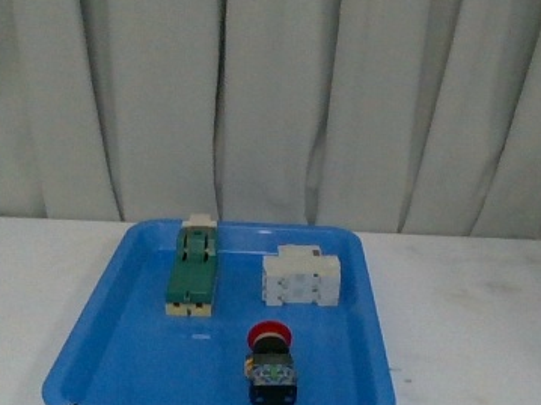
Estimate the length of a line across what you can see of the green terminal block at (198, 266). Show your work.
Actual size ≈ 4.3 cm
Edges: (173, 264), (215, 268)
Apparent size = √((215 - 173)² + (268 - 264)²) = 42 px
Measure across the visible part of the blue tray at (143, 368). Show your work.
Actual size ≈ 25.9 cm
Edges: (79, 319), (380, 335)
Apparent size = √((380 - 79)² + (335 - 319)²) = 301 px
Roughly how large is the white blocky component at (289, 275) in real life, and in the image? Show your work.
Actual size ≈ 7.5 cm
Edges: (262, 275), (339, 275)
Apparent size = 339 - 262 = 77 px
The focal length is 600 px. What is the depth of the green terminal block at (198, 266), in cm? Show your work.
Distance from the camera = focal length × actual size / apparent size = 600 × 4.3 / 42 = 61.4 cm
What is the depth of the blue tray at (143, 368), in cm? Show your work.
Distance from the camera = focal length × actual size / apparent size = 600 × 25.9 / 301 = 51.6 cm
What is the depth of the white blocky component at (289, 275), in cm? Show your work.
Distance from the camera = focal length × actual size / apparent size = 600 × 7.5 / 77 = 58.4 cm
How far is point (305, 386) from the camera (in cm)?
50.3
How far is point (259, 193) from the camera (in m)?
0.71
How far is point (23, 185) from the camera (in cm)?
72.5
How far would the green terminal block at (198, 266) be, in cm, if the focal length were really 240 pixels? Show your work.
Distance from the camera = focal length × actual size / apparent size = 240 × 4.3 / 42 = 24.6 cm
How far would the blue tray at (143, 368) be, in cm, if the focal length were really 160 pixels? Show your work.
Distance from the camera = focal length × actual size / apparent size = 160 × 25.9 / 301 = 13.8 cm
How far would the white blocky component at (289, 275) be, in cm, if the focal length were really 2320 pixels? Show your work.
Distance from the camera = focal length × actual size / apparent size = 2320 × 7.5 / 77 = 226.0 cm
